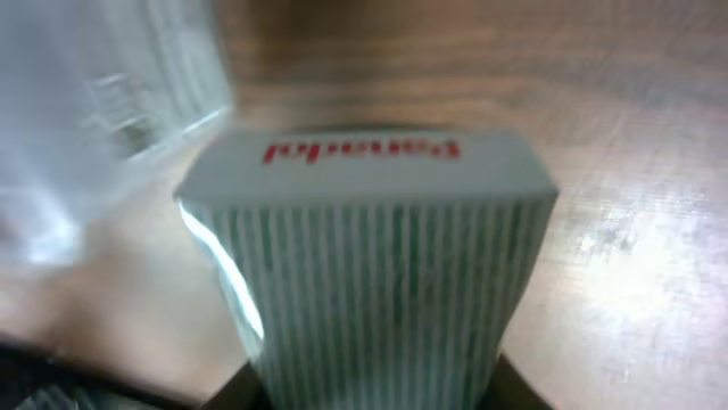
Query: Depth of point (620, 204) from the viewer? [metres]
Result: 0.145 metres
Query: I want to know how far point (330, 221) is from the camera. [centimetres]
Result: 4.8 centimetres
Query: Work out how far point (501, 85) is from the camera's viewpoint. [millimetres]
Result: 137 millimetres
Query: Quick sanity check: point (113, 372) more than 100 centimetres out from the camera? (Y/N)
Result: N
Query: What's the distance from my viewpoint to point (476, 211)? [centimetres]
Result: 4.7 centimetres
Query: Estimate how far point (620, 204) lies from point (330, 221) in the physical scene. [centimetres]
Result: 14.4 centimetres
